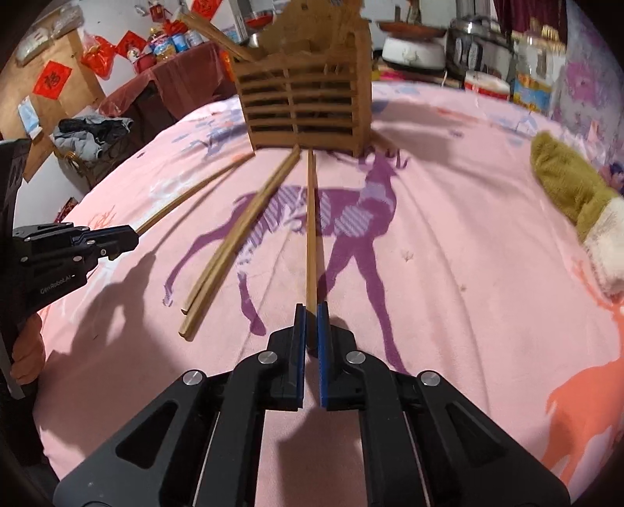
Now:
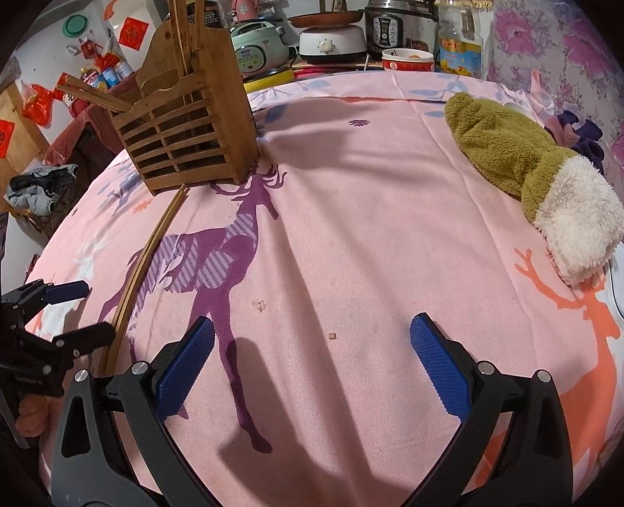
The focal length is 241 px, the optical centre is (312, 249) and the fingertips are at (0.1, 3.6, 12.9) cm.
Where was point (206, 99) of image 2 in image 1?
[353, 74]
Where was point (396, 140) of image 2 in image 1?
[488, 156]
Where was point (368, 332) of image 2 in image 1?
[489, 289]
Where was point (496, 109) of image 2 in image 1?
[567, 150]
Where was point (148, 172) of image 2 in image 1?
[258, 126]
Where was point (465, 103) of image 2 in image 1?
[548, 139]
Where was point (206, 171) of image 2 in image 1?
[329, 137]
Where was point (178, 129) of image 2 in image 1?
[312, 92]
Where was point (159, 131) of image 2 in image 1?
[289, 89]
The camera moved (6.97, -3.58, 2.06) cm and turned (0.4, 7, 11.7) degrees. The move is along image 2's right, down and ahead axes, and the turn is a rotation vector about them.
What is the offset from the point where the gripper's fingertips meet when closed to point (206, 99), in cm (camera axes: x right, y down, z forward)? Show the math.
Match in image 1: (353, 74)
Lens distortion: too large to triangulate
Depth by eye ≈ 15.6 cm
Right of the camera ≈ -8.7 cm
Down from the camera ≈ -12.3 cm
From the fingertips = (right, down, depth) − fingertips = (-8.7, -12.3, 15.6) − (0.1, 3.6, 12.9) = (-8.8, -15.9, 2.7) cm
Would closing now pinch that exact spot? no
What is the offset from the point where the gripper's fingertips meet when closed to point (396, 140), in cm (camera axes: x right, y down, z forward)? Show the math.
Match in image 1: (488, 156)
Lens distortion: too large to triangulate
Depth by eye ≈ 21.3 cm
Right of the camera ≈ 8.5 cm
Down from the camera ≈ -10.9 cm
From the fingertips = (right, down, depth) − fingertips = (8.5, -10.9, 21.3) − (0.1, 3.6, 12.9) = (8.4, -14.5, 8.4) cm
Would closing now pinch that exact spot? no
